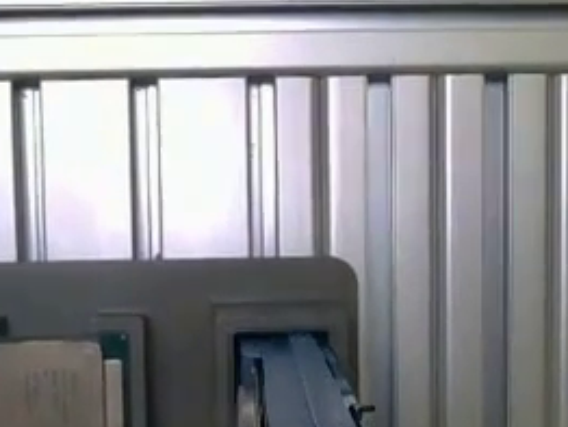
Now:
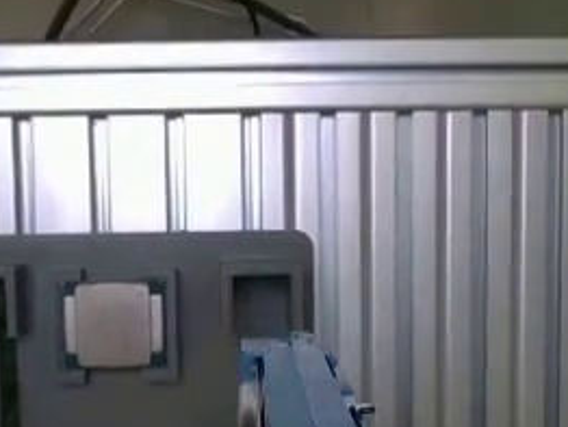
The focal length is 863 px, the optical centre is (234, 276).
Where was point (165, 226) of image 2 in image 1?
[131, 251]
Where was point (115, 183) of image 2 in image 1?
[54, 185]
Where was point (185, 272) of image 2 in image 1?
[159, 322]
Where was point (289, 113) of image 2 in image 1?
[320, 78]
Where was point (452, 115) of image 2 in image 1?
[567, 81]
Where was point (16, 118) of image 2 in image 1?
out of view
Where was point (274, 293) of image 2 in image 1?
hidden
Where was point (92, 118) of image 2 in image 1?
[17, 85]
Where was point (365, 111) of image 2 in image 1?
[435, 75]
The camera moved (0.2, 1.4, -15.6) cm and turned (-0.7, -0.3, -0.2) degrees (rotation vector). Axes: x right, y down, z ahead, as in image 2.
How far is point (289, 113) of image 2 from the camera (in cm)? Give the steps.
Match in image 1: (320, 78)
Lens distortion: small
Corrected for the turn = (320, 78) rotated by (0.7, 0.3, 0.2) degrees = (326, 67)
Disparity in y = 67 − 113 = -46 px
Pixels from centre = 67 − 276 = -209 px
Depth = (focal length × move down − pixels from centre × move ahead) ÷ disparity = (863 × 1.4 − (-209) × (-15.6)) ÷ (-46) = (1208.2 − 3260.4) ÷ (-46) = -2052.2 ÷ (-46) = 44.6 cm
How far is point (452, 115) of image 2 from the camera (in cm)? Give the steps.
Match in image 1: (567, 81)
Lens distortion: small
Corrected for the turn = (567, 81) rotated by (0.7, 0.3, 0.2) degrees = (574, 71)
Disparity in x = 574 − 452 = 122 px
Pixels from centre = 574 − 234 = 340 px
Depth = (focal length × move right − pixels from centre × move ahead) ÷ disparity = (863 × 0.2 − 340 × (-15.6)) ÷ 122 = (172.6 − (-5304)) ÷ 122 = 5476.6 ÷ 122 = 44.9 cm
